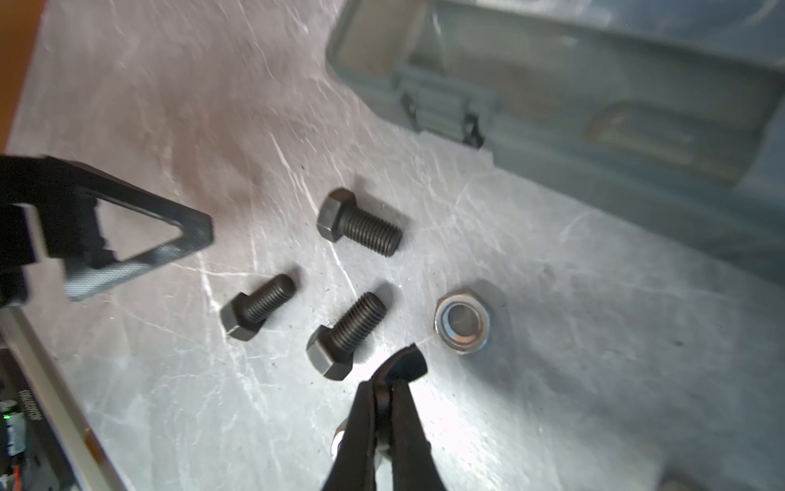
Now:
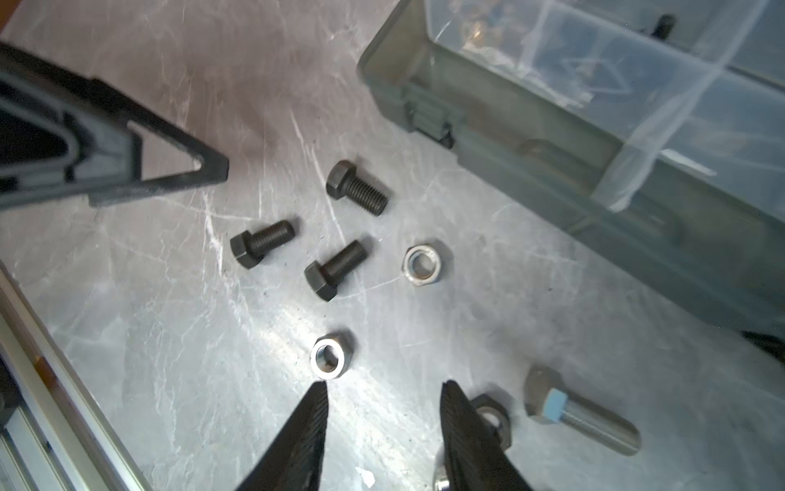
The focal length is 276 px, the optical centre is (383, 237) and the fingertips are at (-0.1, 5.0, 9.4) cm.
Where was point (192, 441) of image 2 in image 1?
out of view
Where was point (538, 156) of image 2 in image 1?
[625, 128]
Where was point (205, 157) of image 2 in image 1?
[182, 221]
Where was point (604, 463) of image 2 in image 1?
out of view
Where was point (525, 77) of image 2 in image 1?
[585, 12]
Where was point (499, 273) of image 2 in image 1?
[583, 322]
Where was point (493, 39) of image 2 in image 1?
out of view
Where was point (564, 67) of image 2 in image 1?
out of view
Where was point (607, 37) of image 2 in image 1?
out of view
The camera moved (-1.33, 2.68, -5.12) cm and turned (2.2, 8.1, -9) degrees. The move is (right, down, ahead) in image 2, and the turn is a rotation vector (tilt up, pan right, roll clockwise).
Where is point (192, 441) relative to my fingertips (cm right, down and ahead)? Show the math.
In image 1: out of view, so can't triangulate
Depth ≈ 20.4 cm
Right of the camera ≈ -14.2 cm
Down from the camera ≈ 14.1 cm
Offset = (right, down, depth) - fingertips = (-14.2, 14.1, 20.4) - (-0.1, 5.0, 9.4) = (-14.1, 9.1, 11.0) cm
Is that point where the fingertips would close? no
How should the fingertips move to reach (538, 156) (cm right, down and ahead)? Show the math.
In image 1: (625, 128)
Lens distortion: small
Without the rotation = (625, 128) rotated by (-2.2, -8.1, 9) degrees = (572, 182)
Disparity in x = 572 - 538 = 34 px
Pixels from centre = 572 - 383 = 189 px
Depth = (focal length * move right - pixels from centre * move ahead) / disparity = (276 * (-1.33) - 189 * (-5.12)) / 34 = (-367.08 - (-967.68)) / 34 = 600.6 / 34 = 17.7 cm
Right of the camera ≈ 9.9 cm
Down from the camera ≈ -4.9 cm
Offset = (right, down, depth) - fingertips = (9.9, -4.9, 17.7) - (-0.1, 5.0, 9.4) = (10.0, -9.9, 8.3) cm
Is that point where the fingertips would close? no
